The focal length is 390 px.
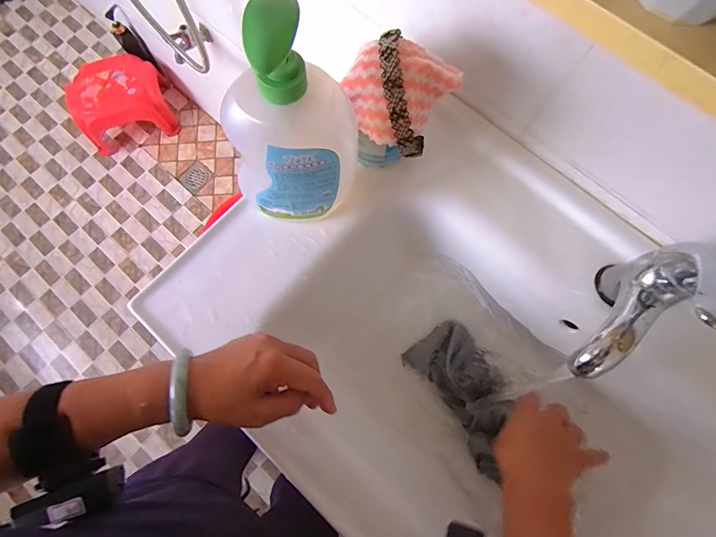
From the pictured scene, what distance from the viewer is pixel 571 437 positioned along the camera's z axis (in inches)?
18.83

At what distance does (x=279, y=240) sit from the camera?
18.64 inches

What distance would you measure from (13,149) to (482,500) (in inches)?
77.17

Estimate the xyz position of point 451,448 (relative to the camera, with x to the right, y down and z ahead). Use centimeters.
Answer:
(12.3, 23.8, 53.9)

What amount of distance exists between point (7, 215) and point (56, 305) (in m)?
0.399

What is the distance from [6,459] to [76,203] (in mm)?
1426

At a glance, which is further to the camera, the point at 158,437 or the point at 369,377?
the point at 158,437

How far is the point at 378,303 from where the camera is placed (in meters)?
0.563

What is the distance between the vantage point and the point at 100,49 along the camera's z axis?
1.636 metres

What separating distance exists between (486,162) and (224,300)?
1.209 ft

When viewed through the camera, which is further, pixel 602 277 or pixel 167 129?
pixel 167 129

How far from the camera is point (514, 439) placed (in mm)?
457

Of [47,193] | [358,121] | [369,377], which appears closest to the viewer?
[358,121]

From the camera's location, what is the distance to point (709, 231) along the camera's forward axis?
1.407ft

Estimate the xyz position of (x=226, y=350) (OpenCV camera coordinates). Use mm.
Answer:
(-116, 73, 343)

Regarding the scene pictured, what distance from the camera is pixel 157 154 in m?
1.454

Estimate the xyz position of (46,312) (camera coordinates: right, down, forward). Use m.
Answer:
(-1.082, 0.153, 1.297)

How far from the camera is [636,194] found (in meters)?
0.449

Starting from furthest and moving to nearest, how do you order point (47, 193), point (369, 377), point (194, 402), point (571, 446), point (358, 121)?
point (47, 193)
point (369, 377)
point (571, 446)
point (358, 121)
point (194, 402)

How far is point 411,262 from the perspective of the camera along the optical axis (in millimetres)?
563

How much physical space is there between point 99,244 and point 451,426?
1.349 m

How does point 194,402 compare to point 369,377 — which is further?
point 369,377

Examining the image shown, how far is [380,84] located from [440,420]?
43.1 cm
